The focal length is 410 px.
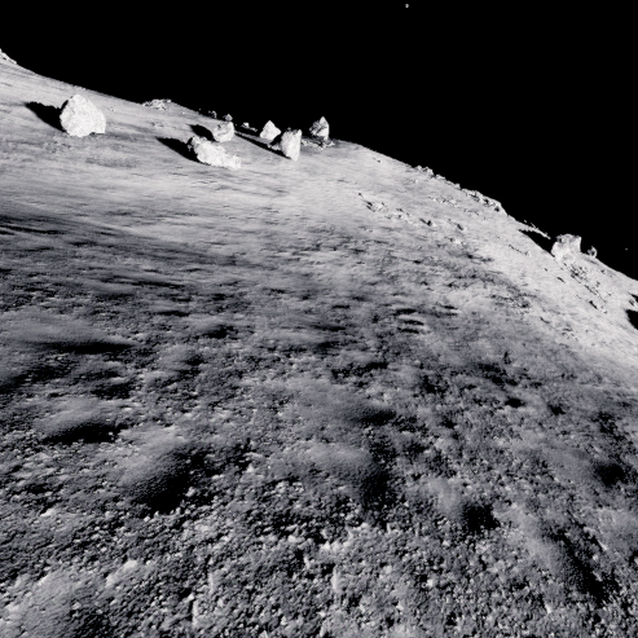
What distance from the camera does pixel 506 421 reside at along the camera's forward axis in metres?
7.78

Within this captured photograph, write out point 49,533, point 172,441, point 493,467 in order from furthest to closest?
point 493,467 > point 172,441 > point 49,533

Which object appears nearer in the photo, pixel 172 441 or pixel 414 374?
pixel 172 441

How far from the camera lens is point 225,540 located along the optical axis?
10.2ft

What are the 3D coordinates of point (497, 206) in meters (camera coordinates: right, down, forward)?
(25.00, -15.90, 61.41)

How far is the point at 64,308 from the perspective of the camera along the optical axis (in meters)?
6.22

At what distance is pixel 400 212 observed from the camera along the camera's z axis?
37.1 m

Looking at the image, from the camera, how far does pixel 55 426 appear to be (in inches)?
144

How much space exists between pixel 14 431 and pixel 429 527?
3972mm

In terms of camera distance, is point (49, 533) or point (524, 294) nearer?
point (49, 533)

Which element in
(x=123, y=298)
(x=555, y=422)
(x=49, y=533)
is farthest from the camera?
(x=555, y=422)

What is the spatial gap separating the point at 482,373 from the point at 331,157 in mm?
46432

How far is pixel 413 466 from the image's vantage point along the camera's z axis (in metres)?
5.19

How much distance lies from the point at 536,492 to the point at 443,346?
6.34 metres

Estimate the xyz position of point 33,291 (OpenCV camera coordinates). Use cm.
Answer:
(-473, -45, 646)

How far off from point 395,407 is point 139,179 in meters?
19.2

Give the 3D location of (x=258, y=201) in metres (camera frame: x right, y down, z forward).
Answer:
(-3.60, -6.82, 23.94)

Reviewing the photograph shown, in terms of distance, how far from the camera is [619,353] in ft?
63.0

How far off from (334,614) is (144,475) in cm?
187

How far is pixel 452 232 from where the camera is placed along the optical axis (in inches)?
1530

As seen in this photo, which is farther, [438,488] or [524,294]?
[524,294]

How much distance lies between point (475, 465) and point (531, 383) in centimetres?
599

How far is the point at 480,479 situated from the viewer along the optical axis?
546cm
